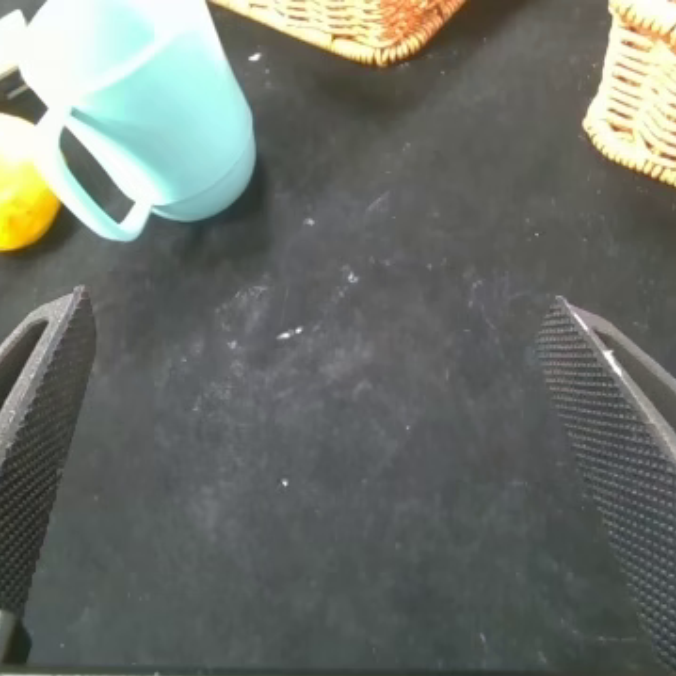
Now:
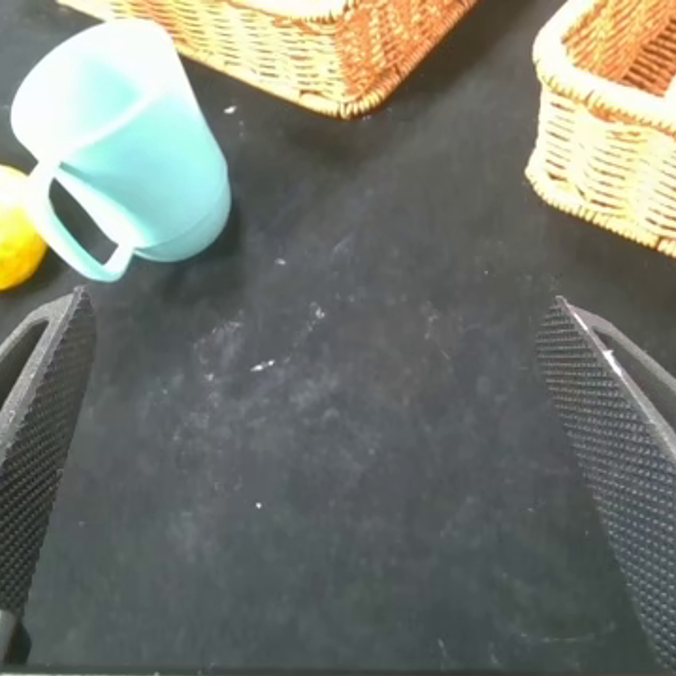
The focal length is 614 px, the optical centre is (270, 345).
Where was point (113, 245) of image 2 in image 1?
[130, 202]
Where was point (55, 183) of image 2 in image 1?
[66, 132]
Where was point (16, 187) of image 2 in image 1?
[25, 139]
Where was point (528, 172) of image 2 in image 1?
[586, 123]
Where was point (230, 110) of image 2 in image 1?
[255, 57]
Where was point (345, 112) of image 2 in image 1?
[381, 58]
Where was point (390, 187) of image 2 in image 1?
[430, 140]
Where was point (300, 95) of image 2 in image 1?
[332, 40]
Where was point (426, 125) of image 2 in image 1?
[471, 71]
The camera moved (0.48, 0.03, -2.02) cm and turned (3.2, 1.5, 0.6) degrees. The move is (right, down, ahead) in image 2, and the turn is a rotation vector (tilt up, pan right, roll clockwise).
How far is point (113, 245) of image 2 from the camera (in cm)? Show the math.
In image 1: (130, 202)
Lens distortion: small
With the camera's turn undone = (130, 202) rotated by (-3.2, -1.5, -0.6) degrees = (113, 238)
Shift in y = 238 - 245 = -7 px, too small to triangulate
Depth ≈ 35.4 cm
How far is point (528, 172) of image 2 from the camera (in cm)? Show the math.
In image 1: (586, 123)
Lens distortion: small
With the camera's turn undone = (586, 123) rotated by (-3.2, -1.5, -0.6) degrees = (558, 161)
Shift in x = 558 - 528 = 30 px
Pixels from centre = 558 - 270 = 288 px
Depth = (focal length · move right - pixels from centre · move ahead) / shift = (614 · 0.48 - 288 · (-2.02)) / 30 = (294.72 - (-581.76)) / 30 = 876.48 / 30 = 29.2 cm
